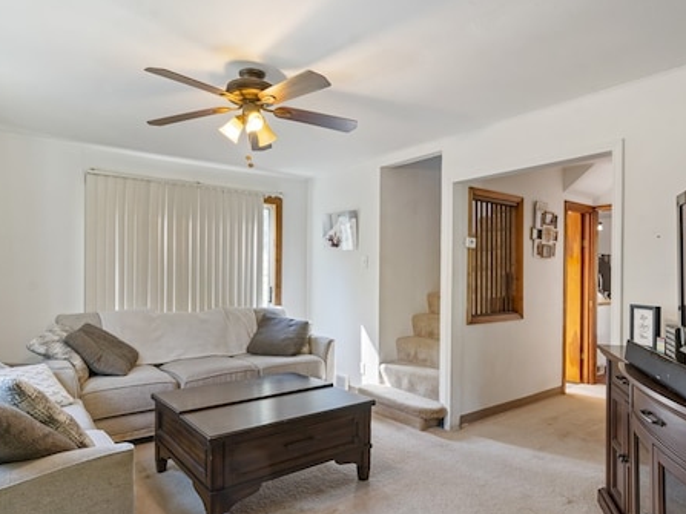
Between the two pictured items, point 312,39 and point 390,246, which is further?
point 390,246

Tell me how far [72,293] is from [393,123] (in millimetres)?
3075

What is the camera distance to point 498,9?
6.09 feet

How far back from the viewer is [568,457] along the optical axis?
9.89 feet

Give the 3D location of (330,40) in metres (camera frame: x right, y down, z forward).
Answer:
(-0.06, -0.99, 2.11)

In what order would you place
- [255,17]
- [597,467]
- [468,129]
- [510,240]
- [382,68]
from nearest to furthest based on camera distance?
[255,17]
[382,68]
[597,467]
[468,129]
[510,240]

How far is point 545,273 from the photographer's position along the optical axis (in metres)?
4.54

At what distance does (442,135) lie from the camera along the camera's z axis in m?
3.62

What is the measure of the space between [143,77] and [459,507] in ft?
9.60

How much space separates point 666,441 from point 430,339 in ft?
9.51

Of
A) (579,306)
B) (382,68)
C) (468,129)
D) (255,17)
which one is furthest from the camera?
(579,306)

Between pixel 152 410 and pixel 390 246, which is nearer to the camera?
pixel 152 410

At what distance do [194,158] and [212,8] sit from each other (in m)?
2.76

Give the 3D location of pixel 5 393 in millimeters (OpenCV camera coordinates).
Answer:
(-1161, 472, 1544)

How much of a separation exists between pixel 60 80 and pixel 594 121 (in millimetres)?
3129

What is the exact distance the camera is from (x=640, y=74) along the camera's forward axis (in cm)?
244

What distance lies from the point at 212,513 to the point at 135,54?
2.25 m

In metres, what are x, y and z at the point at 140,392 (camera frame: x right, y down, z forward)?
(-1.45, 0.97, 3.20)

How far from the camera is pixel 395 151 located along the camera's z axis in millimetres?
4167

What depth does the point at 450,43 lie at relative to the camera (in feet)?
7.01

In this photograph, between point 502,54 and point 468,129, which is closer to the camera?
point 502,54

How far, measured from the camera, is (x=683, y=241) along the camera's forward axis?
2.02 meters

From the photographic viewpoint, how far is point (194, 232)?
454cm
